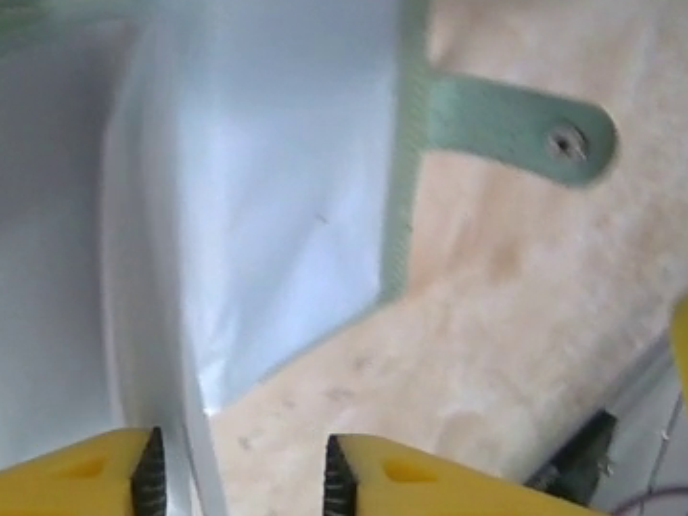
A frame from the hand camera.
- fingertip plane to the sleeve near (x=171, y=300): 5 centimeters
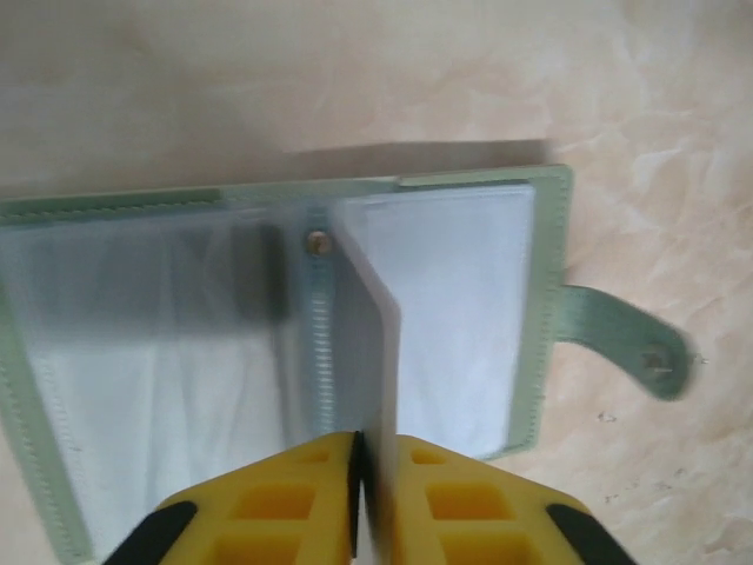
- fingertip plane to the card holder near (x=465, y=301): 5 centimeters
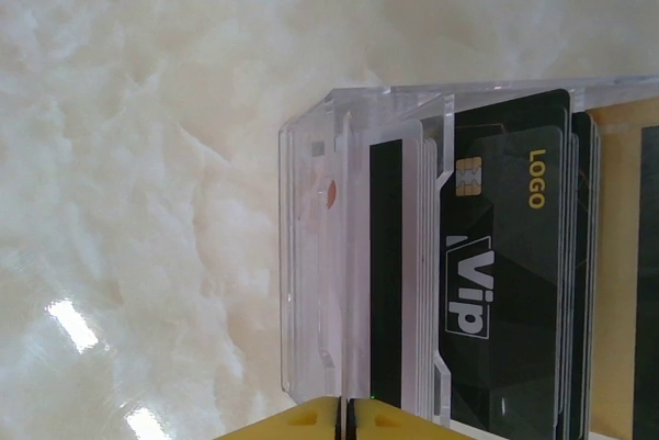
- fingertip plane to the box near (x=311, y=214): 8 centimeters
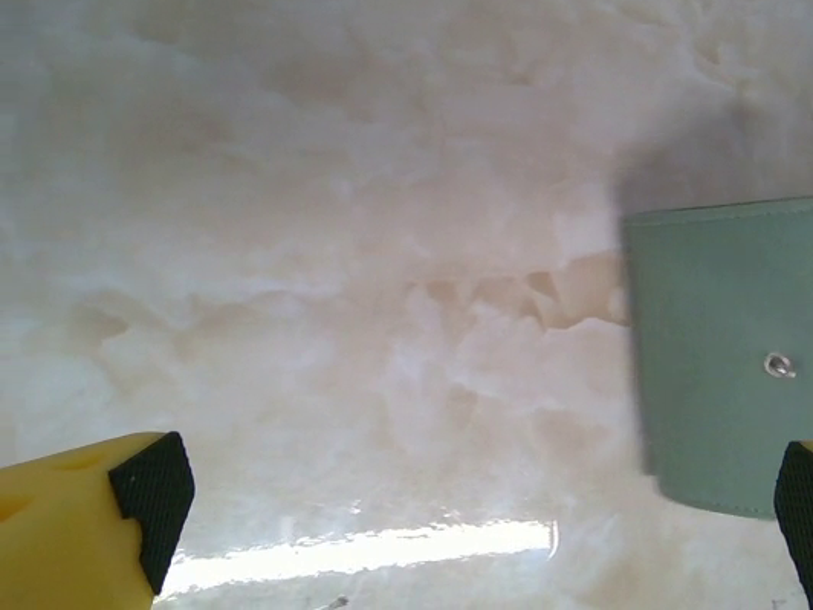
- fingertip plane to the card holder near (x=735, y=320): 10 centimeters
